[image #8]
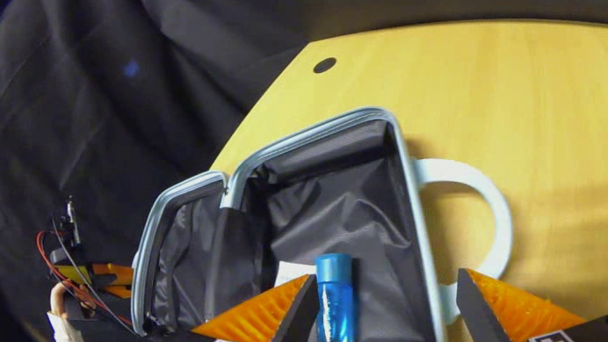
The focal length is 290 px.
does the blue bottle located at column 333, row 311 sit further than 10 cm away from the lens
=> yes
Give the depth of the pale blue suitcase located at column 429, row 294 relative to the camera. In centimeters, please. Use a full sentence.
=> From the viewpoint of this photo, the pale blue suitcase located at column 429, row 294 is 16.9 cm away.
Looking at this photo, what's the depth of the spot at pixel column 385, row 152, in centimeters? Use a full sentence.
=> The spot at pixel column 385, row 152 appears at a camera distance of 30.1 cm.
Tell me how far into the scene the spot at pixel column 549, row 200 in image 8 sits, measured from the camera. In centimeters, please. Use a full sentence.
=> The spot at pixel column 549, row 200 in image 8 sits 20.3 cm from the camera.
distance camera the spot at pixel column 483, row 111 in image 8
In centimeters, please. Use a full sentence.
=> The camera depth at the spot at pixel column 483, row 111 in image 8 is 30.6 cm.
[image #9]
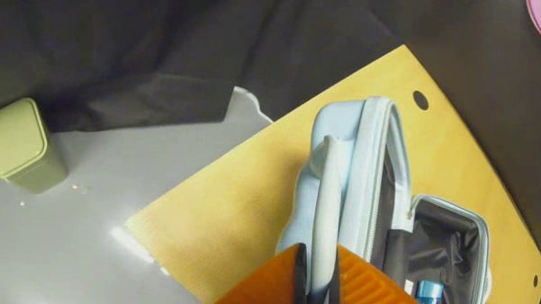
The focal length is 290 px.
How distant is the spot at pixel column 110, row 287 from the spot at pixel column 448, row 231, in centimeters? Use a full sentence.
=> The actual distance between the spot at pixel column 448, row 231 and the spot at pixel column 110, row 287 is close to 98.5 cm.
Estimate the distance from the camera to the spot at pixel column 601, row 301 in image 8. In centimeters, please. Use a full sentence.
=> The distance from the camera to the spot at pixel column 601, row 301 in image 8 is 11.6 cm.
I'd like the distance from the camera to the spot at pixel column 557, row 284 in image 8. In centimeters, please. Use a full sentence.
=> From where the picture was taken, the spot at pixel column 557, row 284 in image 8 is about 15.8 cm away.
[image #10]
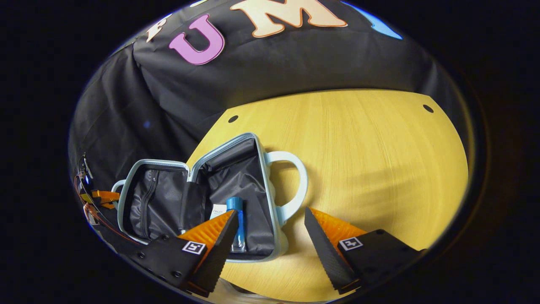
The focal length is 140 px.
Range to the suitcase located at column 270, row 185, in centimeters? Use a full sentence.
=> The distance from the camera to the suitcase located at column 270, row 185 is 25.5 cm.
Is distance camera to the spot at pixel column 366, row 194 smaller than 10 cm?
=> no
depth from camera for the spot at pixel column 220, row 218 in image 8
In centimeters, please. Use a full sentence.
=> The camera depth at the spot at pixel column 220, row 218 in image 8 is 31.8 cm.
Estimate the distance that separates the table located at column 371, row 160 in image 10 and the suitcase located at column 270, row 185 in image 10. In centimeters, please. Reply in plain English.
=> Straight-line distance, the table located at column 371, row 160 in image 10 to the suitcase located at column 270, row 185 in image 10: 24.2 cm.
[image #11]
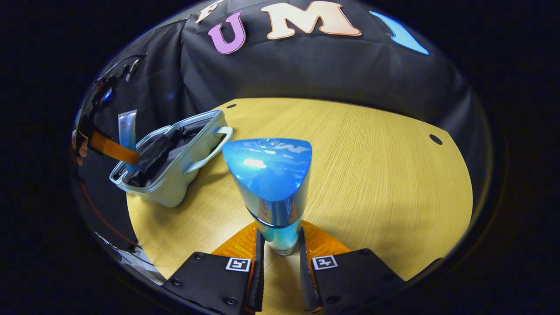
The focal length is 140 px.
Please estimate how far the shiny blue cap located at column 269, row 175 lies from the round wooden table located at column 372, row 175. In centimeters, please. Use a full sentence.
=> A string stretched from the shiny blue cap located at column 269, row 175 to the round wooden table located at column 372, row 175 would measure 22.5 cm.
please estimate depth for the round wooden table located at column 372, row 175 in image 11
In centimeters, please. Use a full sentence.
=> The distance between the lens and the round wooden table located at column 372, row 175 in image 11 is 20.8 cm.
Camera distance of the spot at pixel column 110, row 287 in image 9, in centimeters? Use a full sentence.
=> Relative to the camera, the spot at pixel column 110, row 287 in image 9 sits at a depth of 74.7 cm.
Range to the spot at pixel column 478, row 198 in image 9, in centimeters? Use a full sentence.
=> The distance from the camera to the spot at pixel column 478, row 198 in image 9 is 57.6 cm.
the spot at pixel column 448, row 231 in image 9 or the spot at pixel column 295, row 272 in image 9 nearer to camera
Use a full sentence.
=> Between the spot at pixel column 448, row 231 in image 9 and the spot at pixel column 295, row 272 in image 9, the lens is nearest to the spot at pixel column 295, row 272 in image 9.
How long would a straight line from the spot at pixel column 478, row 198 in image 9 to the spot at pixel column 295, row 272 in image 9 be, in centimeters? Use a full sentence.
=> The 3D distance between the spot at pixel column 478, row 198 in image 9 and the spot at pixel column 295, row 272 in image 9 comes to 68.8 cm.
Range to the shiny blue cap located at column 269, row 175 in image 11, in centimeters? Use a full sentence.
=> The distance from the camera to the shiny blue cap located at column 269, row 175 in image 11 is 5.9 cm.
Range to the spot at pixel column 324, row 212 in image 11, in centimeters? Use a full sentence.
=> The range from the camera to the spot at pixel column 324, row 212 in image 11 is 18.0 cm.
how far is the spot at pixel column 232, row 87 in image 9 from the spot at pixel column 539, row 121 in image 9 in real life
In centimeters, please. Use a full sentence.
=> The distance separating the spot at pixel column 539, row 121 in image 9 and the spot at pixel column 232, row 87 in image 9 is roughly 104.3 cm.
